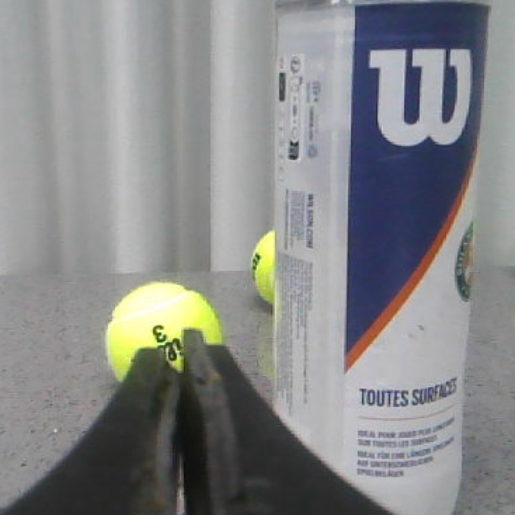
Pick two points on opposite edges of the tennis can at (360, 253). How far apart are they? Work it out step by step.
Physical size ≈ 7.1 cm
Opposite edges: (275, 248), (472, 260)
Apparent size = sqrt((472 - 275)^2 + (260 - 248)^2) = 197 px
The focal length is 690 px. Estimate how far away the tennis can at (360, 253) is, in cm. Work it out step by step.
Distance from the camera = focal length * physical size / apparent size = 690 * 7.1 / 197 = 24.9 cm
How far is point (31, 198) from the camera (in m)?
0.661
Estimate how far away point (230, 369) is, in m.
0.100
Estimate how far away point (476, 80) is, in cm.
23.3
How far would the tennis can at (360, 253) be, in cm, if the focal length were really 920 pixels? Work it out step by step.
Distance from the camera = focal length * physical size / apparent size = 920 * 7.1 / 197 = 33.2 cm
